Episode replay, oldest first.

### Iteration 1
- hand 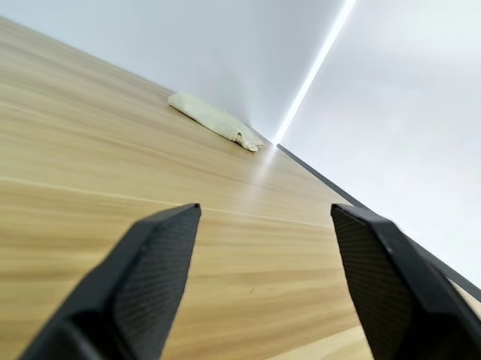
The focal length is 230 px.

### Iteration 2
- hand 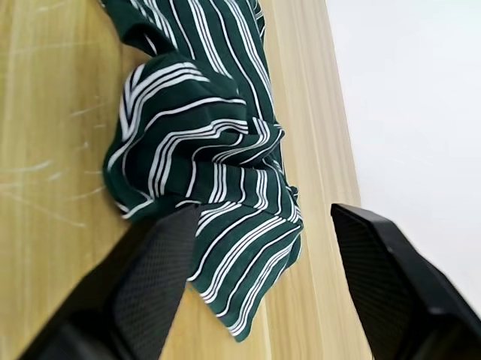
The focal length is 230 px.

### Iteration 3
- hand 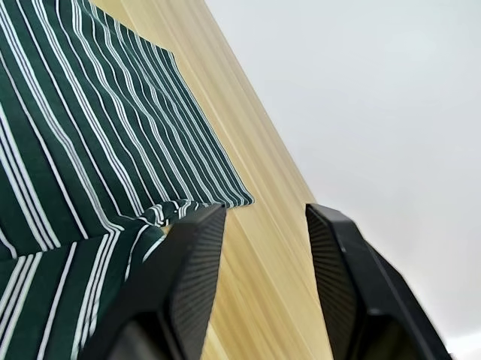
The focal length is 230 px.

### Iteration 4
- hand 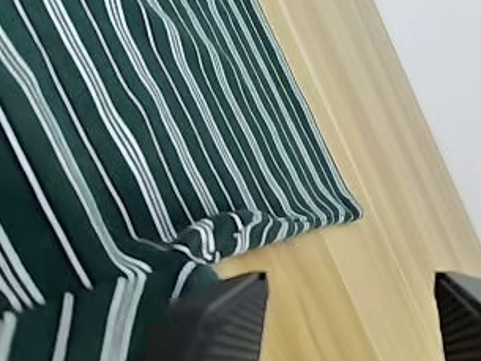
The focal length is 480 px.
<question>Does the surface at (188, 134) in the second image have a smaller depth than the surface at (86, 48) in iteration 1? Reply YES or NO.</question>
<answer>YES</answer>
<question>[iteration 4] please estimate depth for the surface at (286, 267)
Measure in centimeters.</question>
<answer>27.8 cm</answer>
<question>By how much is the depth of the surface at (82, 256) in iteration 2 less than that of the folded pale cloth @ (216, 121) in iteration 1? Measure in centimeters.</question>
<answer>44.7 cm</answer>
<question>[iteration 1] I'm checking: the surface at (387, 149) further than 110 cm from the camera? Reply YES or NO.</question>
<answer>NO</answer>
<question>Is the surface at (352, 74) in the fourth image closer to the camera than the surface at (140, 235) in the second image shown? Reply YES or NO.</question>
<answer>NO</answer>
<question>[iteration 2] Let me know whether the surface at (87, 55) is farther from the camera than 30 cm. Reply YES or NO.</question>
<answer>NO</answer>
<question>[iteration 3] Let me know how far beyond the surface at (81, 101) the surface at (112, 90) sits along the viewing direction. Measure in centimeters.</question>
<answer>4.4 cm</answer>
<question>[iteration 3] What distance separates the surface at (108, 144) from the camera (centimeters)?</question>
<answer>19.7 cm</answer>
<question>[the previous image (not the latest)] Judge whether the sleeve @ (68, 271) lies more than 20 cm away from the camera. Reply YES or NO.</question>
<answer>NO</answer>
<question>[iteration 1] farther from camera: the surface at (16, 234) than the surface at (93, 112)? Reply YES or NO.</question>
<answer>NO</answer>
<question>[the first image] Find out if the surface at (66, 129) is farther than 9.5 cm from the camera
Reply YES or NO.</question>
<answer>YES</answer>
